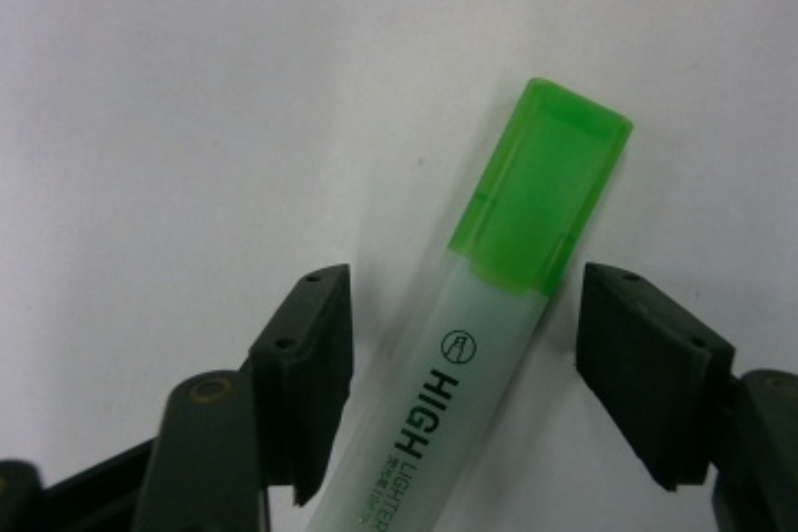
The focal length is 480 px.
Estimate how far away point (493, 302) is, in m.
0.10
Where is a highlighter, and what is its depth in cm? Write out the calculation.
Location: (479, 333)
Opposite edges: (433, 307), (523, 351)
Size in pixels = sqrt((523 - 433)**2 + (351 - 307)**2) = 100 px
True size ~ 2.1 cm
Depth = focal length * true size / size in pixels = 480 * 2.1 / 100 = 10.1 cm
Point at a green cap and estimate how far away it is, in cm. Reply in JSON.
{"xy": [539, 200], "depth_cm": 9.9}
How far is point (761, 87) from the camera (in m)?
0.11
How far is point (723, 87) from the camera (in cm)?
10.6
